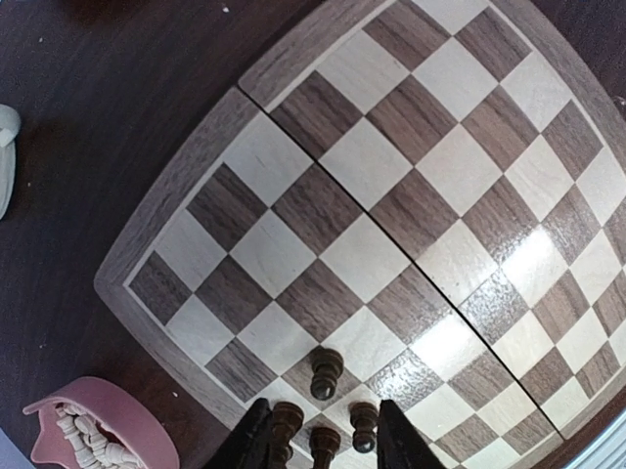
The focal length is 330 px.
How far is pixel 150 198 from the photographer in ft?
0.495

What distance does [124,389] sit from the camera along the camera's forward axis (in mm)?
206

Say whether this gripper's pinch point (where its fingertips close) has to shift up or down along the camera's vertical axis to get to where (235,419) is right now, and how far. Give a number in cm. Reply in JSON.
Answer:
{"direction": "down", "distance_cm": 4.9}

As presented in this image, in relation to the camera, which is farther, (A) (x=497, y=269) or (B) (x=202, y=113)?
(B) (x=202, y=113)

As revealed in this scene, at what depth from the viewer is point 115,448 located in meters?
0.189

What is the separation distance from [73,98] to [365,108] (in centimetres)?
20.3

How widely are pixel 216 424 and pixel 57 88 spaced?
0.274 meters

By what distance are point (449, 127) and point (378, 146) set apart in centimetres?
3.3

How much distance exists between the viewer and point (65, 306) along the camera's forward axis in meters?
0.200

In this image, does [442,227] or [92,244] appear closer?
[442,227]

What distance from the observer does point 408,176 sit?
5.37 inches

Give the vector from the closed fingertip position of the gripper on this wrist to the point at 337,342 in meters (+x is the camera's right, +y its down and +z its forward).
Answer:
(0.007, -0.006, 0.060)

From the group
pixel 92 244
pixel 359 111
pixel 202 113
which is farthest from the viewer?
pixel 92 244

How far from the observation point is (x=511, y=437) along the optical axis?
153mm

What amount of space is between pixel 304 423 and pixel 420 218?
0.407ft

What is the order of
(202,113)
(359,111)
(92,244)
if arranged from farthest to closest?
(92,244)
(202,113)
(359,111)

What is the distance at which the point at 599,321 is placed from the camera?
0.136 metres

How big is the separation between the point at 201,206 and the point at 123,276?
6.5 cm

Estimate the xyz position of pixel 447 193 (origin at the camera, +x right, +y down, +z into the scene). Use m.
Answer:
(0.055, -0.022, 0.136)

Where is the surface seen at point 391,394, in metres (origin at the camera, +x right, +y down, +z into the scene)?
(0.036, 0.077, 0.155)

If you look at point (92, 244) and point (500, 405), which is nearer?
point (500, 405)

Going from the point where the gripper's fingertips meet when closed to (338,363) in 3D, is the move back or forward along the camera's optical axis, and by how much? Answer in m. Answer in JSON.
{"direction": "forward", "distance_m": 0.055}

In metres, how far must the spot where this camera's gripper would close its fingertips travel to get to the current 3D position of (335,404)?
0.073

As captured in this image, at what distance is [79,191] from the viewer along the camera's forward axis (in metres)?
0.182

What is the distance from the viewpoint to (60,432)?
192 mm

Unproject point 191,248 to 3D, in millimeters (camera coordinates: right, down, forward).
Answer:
(-64, 2, 153)

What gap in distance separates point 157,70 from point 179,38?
2.4cm
